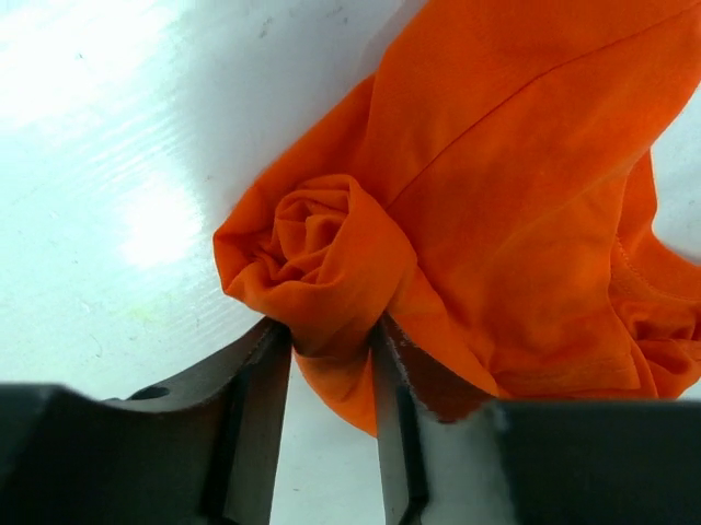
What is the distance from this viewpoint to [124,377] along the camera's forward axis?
0.596 ft

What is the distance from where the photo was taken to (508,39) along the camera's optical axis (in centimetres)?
13.1

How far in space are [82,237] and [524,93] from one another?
155 mm

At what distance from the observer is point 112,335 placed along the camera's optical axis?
0.17 meters

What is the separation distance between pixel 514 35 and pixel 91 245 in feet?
0.50

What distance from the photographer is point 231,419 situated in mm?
64

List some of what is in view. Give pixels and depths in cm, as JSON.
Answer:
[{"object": "t-shirt", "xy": [329, 263], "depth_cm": 12.5}]

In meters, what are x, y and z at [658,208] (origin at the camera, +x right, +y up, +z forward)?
(0.143, 0.026, 0.195)

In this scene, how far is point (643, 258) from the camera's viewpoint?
0.20 metres

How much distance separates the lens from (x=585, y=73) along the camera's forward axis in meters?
0.14

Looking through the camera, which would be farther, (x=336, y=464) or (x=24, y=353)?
(x=336, y=464)

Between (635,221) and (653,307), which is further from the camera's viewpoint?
(653,307)

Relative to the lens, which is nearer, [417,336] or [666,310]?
[417,336]

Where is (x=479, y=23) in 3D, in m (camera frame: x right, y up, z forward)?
(0.039, 0.072, 0.126)

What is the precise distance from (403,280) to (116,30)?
0.362ft

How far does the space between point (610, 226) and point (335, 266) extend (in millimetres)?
127

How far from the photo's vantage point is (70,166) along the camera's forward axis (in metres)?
0.13

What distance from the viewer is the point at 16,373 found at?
168 mm
